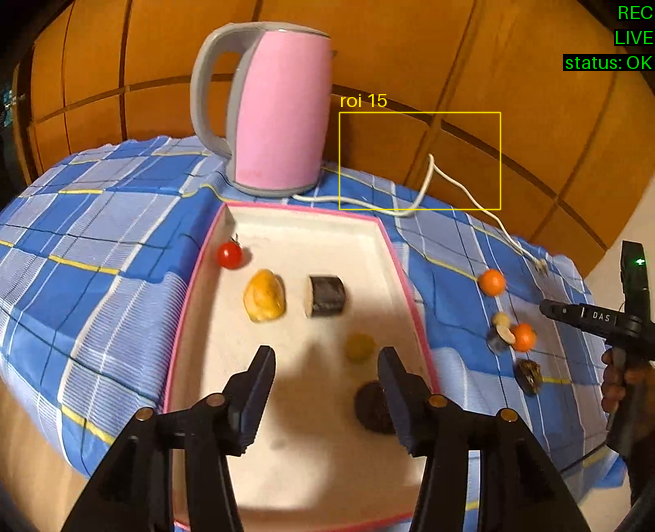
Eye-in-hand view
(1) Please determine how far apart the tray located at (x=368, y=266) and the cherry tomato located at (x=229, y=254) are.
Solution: approximately 15 centimeters
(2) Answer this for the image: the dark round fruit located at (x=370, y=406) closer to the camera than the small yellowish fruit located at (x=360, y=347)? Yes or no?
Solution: yes
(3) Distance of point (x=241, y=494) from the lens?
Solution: approximately 11 centimeters
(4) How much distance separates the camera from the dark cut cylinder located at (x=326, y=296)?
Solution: approximately 19 centimeters
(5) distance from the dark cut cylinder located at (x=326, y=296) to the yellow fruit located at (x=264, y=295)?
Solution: approximately 5 centimeters
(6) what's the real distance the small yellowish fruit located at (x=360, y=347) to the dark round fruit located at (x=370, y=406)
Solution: approximately 5 centimeters
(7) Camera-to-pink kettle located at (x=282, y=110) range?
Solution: approximately 24 centimeters
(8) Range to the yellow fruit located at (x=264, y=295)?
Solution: approximately 19 centimeters
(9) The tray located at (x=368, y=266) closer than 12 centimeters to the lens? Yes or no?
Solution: no
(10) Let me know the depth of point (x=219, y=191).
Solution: approximately 31 centimeters
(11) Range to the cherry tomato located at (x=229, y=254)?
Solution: approximately 22 centimeters
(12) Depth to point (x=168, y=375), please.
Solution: approximately 14 centimeters
